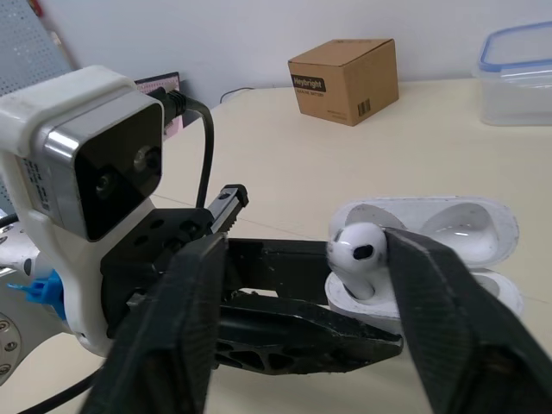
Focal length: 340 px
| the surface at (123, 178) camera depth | 10.6 cm. |
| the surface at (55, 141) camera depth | 8.8 cm. |
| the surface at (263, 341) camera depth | 9.9 cm. |
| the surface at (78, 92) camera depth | 9.6 cm. |
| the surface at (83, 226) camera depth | 10.0 cm. |
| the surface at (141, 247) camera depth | 12.5 cm. |
